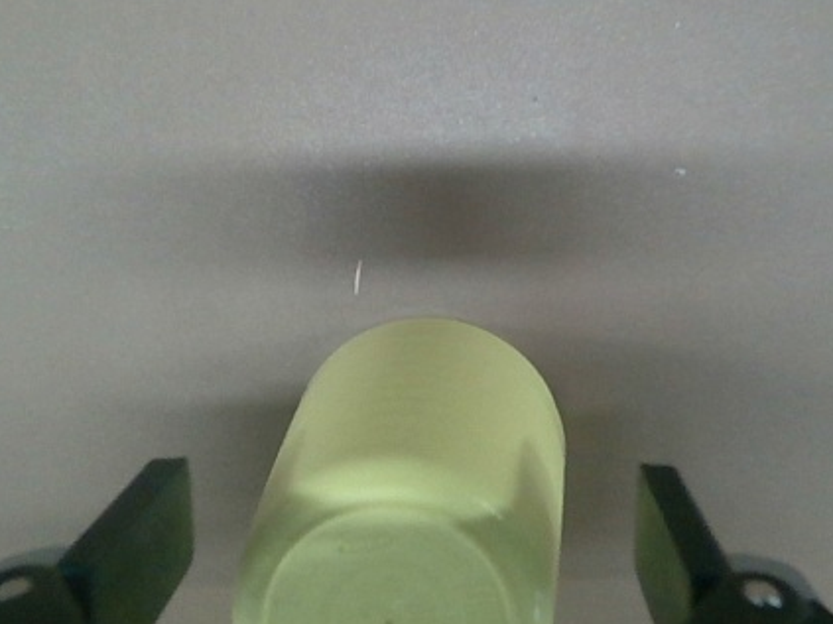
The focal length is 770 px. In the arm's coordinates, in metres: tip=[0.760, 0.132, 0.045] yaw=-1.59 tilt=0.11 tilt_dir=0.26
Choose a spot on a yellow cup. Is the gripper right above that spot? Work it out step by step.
Yellow cup: pixel (408, 510)
Going straight down, the gripper lands at: (421, 483)
Offset right in the image ≈ 0.002 m
Offset up in the image ≈ 0.009 m (measured parallel to the ground, though from here the point appears below the landing spot)
Image right, in the arm's axes = (cos(yaw), sin(yaw)) = (cos(-1.59), sin(-1.59)) = (-0.019, -1.000)
Image up, in the arm's axes = (-sin(yaw), cos(yaw)) = (1.000, -0.019)
Move = offset right * image right + offset up * image up = 0.002 * (-0.019, -1.000) + 0.009 * (1.000, -0.019) = (0.009, -0.002) m
Goal = tip + move = (0.760, 0.132) + (0.009, -0.002) = (0.769, 0.130) m
Distance to move = sqrt(0.009^2 + (-0.002)^2) = 0.009 m
Lined up (within 0.02 m)? 0.009 < 0.02, so yes
